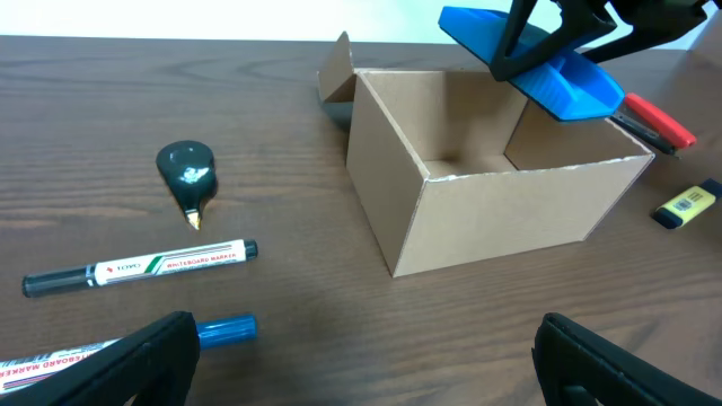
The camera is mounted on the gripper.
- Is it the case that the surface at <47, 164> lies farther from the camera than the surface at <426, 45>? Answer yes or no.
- no
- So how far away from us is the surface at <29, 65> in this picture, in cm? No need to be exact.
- 41 centimeters
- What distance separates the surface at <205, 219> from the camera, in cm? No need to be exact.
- 29 centimeters
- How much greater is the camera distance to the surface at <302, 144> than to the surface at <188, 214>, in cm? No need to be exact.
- 10 centimeters
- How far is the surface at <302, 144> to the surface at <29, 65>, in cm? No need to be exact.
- 34 centimeters
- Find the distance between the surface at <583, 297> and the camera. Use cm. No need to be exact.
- 29 centimeters
